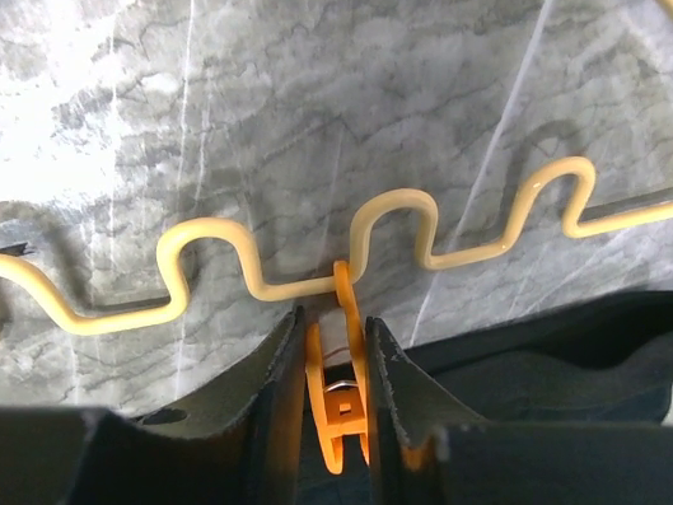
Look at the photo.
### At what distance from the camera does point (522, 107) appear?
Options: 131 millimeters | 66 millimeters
131 millimeters

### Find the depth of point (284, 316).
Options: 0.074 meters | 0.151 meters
0.151 meters

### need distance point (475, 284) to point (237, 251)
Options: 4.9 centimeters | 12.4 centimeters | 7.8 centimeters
7.8 centimeters

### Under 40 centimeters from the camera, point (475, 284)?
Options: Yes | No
Yes

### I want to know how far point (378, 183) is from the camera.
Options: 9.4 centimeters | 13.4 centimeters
13.4 centimeters

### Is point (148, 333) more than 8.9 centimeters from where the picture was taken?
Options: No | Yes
Yes

